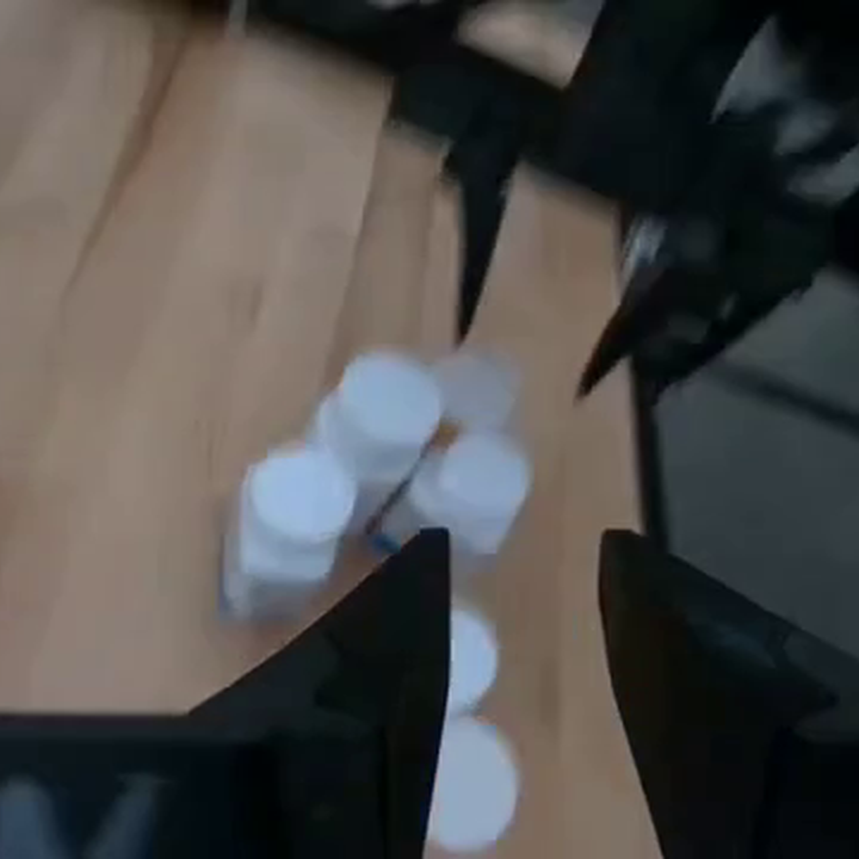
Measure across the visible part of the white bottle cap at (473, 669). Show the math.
Actual size ≈ 3.7 cm
Edge pixels: (471, 710), (476, 610)
Size in pixels = √((476 − 471)² + (710 − 610)²) = 100 px
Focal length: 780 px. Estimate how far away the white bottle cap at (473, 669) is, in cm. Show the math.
Distance from the camera = focal length × actual size / size in pixels = 780 × 3.7 / 100 = 28.9 cm
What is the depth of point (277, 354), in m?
0.418
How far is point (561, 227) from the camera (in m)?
0.578
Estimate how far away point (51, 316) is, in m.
0.374
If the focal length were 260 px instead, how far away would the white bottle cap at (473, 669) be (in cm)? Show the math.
Distance from the camera = focal length × actual size / size in pixels = 260 × 3.7 / 100 = 9.6 cm
